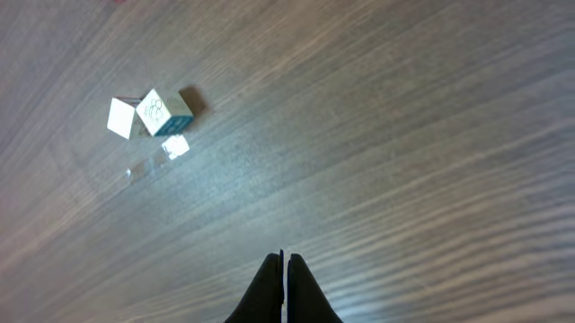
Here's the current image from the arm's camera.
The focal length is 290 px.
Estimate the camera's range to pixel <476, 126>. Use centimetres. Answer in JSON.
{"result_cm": 18.7}
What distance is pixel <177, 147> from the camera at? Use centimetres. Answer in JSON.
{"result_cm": 28.2}
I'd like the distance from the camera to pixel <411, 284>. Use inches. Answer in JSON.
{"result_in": 8.5}
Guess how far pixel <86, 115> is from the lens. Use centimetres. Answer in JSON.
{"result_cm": 32.5}
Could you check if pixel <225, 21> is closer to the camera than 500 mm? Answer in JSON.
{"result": true}
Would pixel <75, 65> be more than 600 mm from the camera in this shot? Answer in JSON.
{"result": false}
